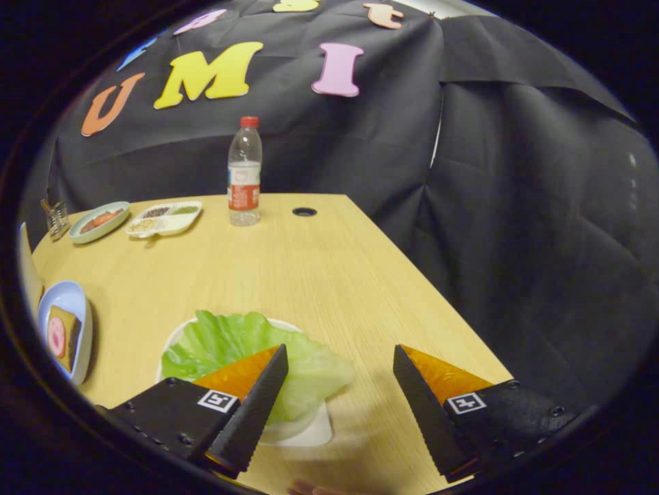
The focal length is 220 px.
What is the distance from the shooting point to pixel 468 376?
0.079m

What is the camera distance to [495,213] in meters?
0.488

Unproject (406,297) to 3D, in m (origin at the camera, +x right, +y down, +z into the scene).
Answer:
(0.096, 0.073, 0.263)

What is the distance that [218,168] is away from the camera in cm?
61.4

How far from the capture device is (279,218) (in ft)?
1.491

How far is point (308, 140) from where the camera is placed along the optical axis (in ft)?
2.120

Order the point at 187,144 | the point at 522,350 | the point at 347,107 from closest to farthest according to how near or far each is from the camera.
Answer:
the point at 522,350 < the point at 187,144 < the point at 347,107

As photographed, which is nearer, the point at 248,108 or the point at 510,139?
the point at 510,139

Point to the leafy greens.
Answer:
[227, 341]

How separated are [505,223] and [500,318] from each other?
322mm

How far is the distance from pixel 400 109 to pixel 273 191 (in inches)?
22.34

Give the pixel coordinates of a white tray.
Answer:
[318,433]

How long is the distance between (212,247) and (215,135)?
50.4 centimetres

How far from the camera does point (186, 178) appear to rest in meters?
0.590

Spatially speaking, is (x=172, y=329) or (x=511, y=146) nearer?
(x=172, y=329)

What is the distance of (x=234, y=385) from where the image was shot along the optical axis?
3.23 inches

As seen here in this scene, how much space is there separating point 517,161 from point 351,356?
2.128ft

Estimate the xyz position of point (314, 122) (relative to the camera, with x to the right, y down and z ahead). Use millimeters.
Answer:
(-62, -471, 614)

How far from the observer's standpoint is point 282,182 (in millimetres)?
704
